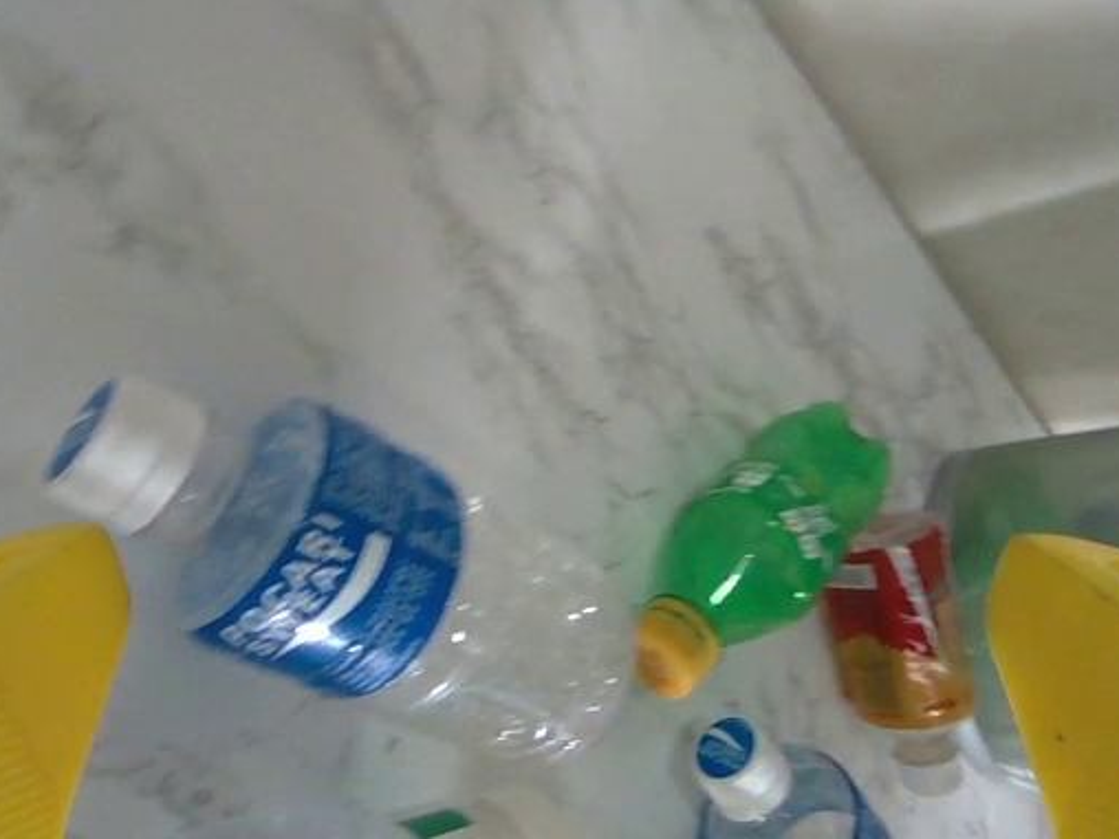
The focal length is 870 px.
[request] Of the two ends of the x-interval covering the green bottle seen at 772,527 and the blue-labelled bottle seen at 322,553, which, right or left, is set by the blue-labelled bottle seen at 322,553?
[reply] left
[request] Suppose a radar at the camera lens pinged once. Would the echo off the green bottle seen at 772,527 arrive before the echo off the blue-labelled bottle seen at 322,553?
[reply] no
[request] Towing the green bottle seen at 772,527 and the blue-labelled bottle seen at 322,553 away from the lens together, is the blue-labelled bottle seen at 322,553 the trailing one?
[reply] yes
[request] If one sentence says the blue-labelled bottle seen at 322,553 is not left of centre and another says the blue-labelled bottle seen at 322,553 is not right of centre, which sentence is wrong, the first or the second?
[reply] the first
